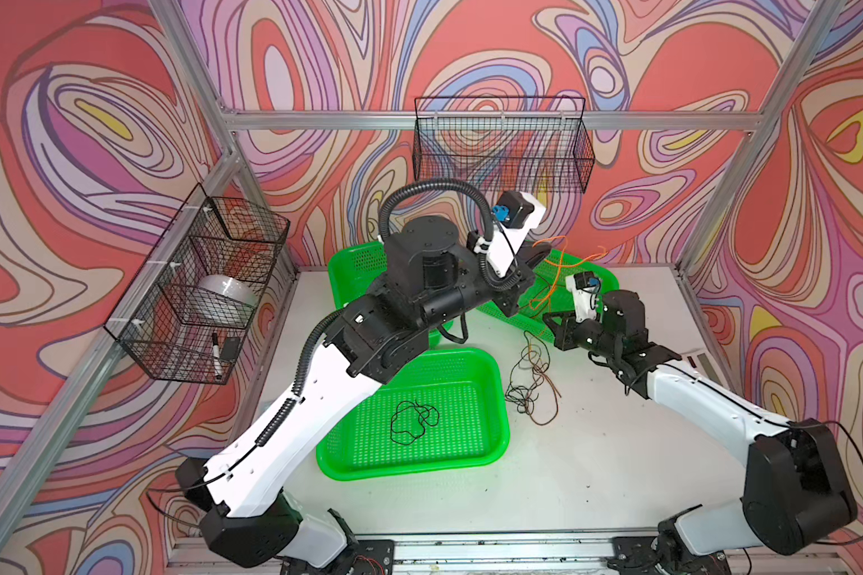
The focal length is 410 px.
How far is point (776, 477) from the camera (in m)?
0.430
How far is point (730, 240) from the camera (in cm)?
108.1
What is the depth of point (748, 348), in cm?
100.7
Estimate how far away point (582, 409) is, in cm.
94.9
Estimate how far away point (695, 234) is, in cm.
120.8
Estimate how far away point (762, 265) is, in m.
0.948
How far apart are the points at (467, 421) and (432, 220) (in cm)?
61.2
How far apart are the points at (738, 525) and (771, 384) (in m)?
0.527
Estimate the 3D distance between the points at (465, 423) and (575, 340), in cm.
32.2
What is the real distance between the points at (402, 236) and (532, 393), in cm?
65.1
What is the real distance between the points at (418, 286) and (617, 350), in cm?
40.3
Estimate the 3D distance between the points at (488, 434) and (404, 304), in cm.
55.8
